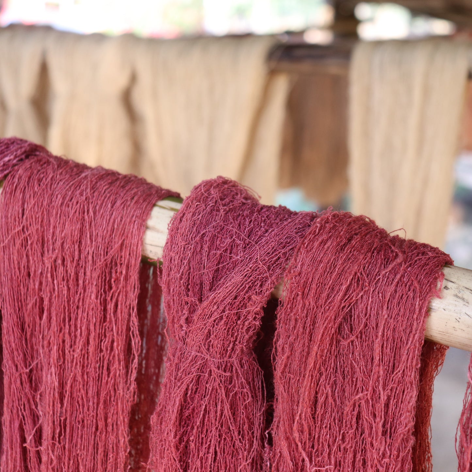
What depth would a depth sensor at the camera report for the yarn draped over pole at [407, 132]?
A: 553.3 cm
B: 257.1 cm
C: 119.4 cm
C

I need the width of the yarn draped over pole at [407, 132].
A: 6.7 cm
B: 10.9 cm
C: 17.7 cm
C

